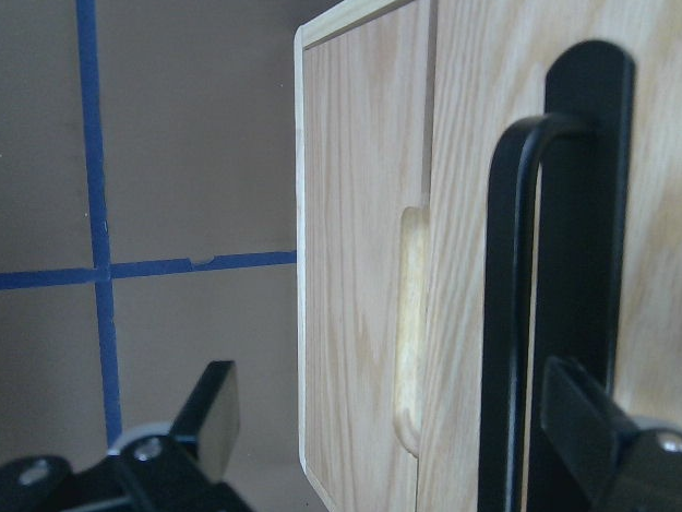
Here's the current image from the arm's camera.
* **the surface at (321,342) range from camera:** 34.6 centimetres.
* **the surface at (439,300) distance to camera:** 22.2 centimetres.
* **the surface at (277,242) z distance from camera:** 36.7 centimetres.
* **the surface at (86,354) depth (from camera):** 32.6 centimetres.
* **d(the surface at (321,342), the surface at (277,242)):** 7.8 centimetres.
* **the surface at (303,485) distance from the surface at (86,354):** 20.1 centimetres.
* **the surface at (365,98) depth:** 26.7 centimetres.
